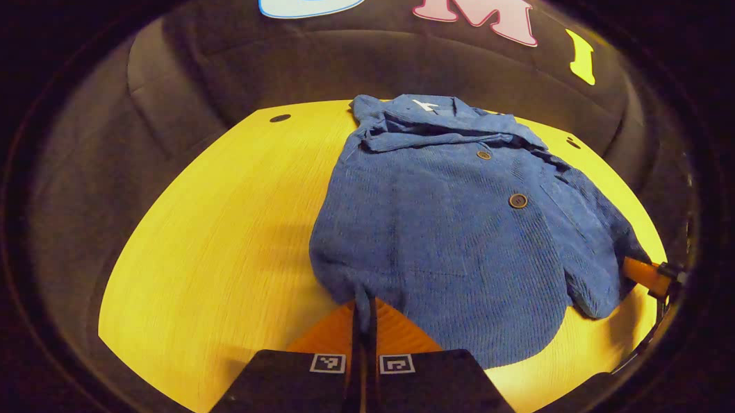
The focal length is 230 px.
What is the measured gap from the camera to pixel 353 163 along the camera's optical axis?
10.74 inches

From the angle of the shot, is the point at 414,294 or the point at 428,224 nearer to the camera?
the point at 414,294

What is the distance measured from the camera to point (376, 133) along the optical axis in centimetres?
32.2

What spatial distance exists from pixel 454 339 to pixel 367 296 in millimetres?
71

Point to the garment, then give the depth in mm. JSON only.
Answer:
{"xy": [447, 249], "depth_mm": 173}

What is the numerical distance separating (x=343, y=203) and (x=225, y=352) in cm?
19.6

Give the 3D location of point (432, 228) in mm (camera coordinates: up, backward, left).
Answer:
(-22, -191, -58)

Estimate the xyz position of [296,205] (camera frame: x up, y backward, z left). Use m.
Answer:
(0.003, -0.237, 0.078)

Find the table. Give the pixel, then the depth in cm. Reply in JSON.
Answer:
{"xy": [218, 249], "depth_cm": 19.6}

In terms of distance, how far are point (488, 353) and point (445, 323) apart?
42 mm

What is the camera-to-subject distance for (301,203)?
9.41 inches

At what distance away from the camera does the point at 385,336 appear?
0.091m

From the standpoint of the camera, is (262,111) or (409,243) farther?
(262,111)

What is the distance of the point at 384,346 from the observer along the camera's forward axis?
8.3 centimetres

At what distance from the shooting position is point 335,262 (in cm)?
17.0

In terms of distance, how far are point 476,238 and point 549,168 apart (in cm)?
23.4

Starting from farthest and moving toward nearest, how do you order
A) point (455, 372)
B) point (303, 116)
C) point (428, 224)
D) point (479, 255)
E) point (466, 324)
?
point (303, 116), point (428, 224), point (479, 255), point (466, 324), point (455, 372)

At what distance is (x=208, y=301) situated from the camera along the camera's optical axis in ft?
0.493

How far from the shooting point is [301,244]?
198 mm
